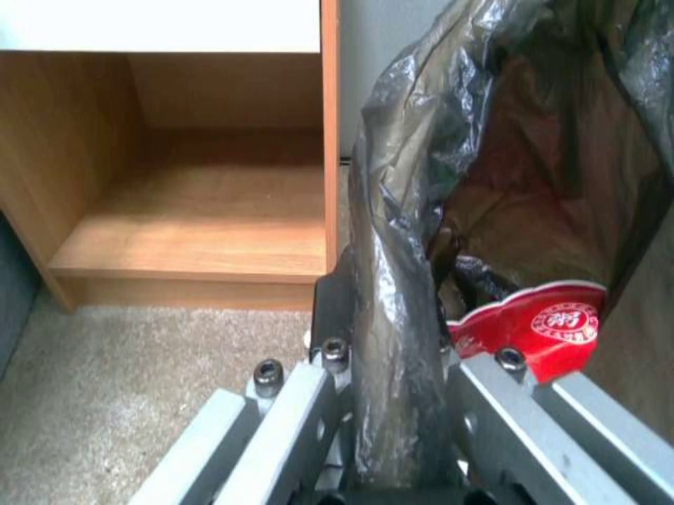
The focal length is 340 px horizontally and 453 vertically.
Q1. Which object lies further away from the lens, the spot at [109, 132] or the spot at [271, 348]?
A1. The spot at [109, 132] is further away.

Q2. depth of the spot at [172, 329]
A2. Looks like 48.0 centimetres.

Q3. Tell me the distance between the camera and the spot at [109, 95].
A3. Its depth is about 56.6 centimetres.

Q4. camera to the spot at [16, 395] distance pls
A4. That's 41.7 centimetres.

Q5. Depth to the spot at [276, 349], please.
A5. I'd say 46.2 centimetres.

